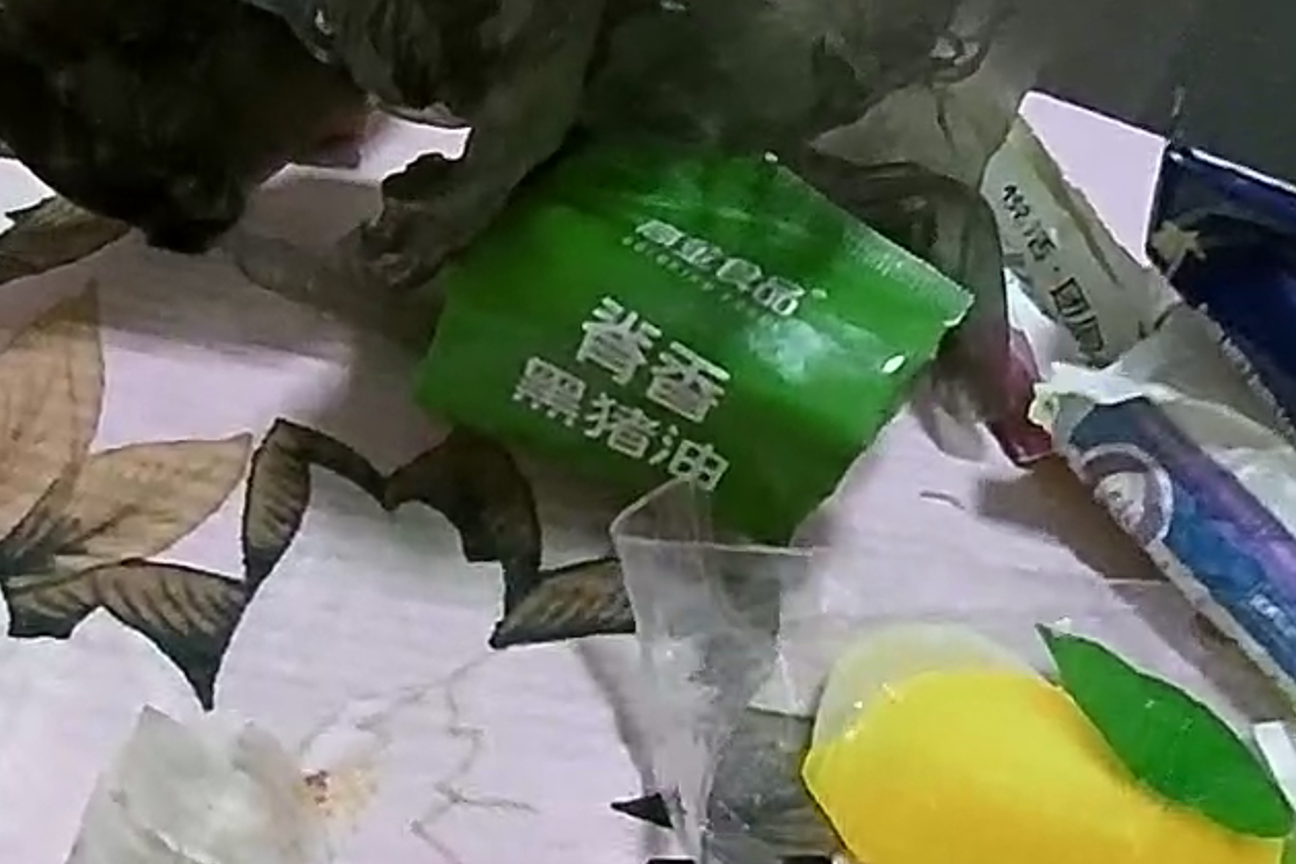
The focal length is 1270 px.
[INFO] the green packet @ <651, 317> depth from viewpoint: 143 millimeters.
[INFO] the green packet @ <651, 317> width estimate: 53 millimeters.
[INFO] the dark plastic bag @ <136, 48> depth: 139 millimeters.
